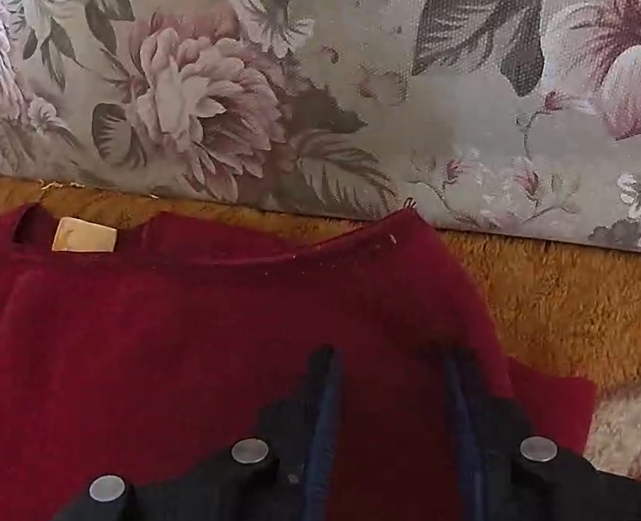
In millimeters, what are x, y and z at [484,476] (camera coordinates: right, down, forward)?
(26, 36, 70)

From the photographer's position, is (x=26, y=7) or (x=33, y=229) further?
(x=33, y=229)

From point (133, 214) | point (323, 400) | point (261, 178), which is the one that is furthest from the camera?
point (133, 214)

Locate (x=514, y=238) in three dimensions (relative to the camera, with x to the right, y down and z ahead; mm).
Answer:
(70, -8, 162)

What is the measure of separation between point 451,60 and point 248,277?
3.57 inches

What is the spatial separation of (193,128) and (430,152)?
96 millimetres

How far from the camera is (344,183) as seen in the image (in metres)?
0.18

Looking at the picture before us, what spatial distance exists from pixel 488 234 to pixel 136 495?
14.2 centimetres

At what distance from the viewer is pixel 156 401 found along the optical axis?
5.38 inches

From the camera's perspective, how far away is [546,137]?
129 millimetres

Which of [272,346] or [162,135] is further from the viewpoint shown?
[162,135]

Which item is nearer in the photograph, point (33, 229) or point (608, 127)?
point (608, 127)

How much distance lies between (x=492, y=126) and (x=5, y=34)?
9.21 inches

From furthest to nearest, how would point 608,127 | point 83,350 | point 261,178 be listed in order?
point 261,178, point 83,350, point 608,127

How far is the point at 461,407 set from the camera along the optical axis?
0.09 m

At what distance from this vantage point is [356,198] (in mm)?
179

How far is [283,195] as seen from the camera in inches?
7.62

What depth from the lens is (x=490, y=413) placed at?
0.279 ft

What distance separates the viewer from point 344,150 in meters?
0.17

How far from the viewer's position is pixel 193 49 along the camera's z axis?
0.511 ft

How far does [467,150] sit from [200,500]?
12.5 centimetres

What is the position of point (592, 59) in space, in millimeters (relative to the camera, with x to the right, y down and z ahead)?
(73, -55, 106)
